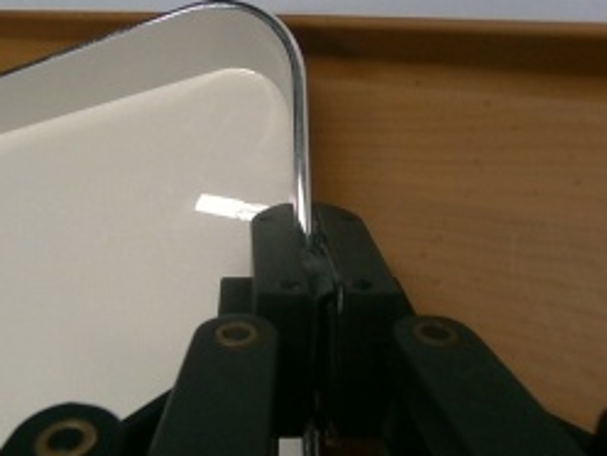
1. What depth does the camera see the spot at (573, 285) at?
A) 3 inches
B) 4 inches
B
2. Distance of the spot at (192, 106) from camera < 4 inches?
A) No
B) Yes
A
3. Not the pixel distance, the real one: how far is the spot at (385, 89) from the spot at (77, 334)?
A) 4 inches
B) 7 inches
A
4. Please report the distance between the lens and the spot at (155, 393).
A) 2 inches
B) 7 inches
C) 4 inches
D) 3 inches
C
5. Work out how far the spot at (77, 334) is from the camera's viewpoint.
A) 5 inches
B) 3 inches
A
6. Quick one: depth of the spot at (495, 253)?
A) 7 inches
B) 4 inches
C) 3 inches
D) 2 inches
B
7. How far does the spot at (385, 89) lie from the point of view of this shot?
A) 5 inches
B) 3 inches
A
